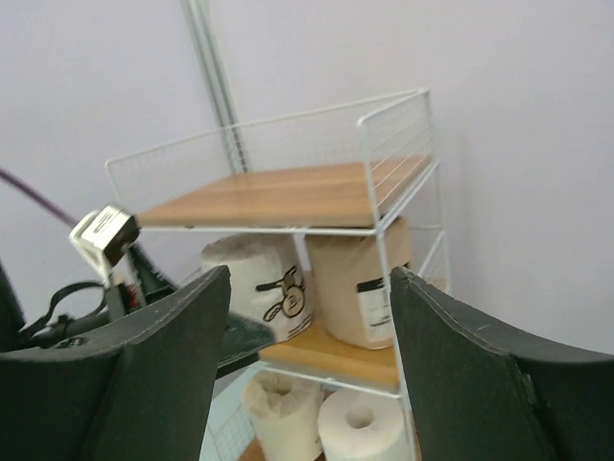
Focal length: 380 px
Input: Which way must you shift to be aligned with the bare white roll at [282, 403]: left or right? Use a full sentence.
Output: From the hand's current position, the bare white roll at [282, 403] is to the left.
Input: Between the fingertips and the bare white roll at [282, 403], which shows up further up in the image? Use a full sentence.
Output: In the image, the fingertips appear further up.
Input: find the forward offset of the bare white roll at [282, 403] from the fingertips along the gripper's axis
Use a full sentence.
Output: The axial distance from the jaws to the bare white roll at [282, 403] is 0.057 metres.
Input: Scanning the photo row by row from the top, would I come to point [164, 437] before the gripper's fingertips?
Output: No.
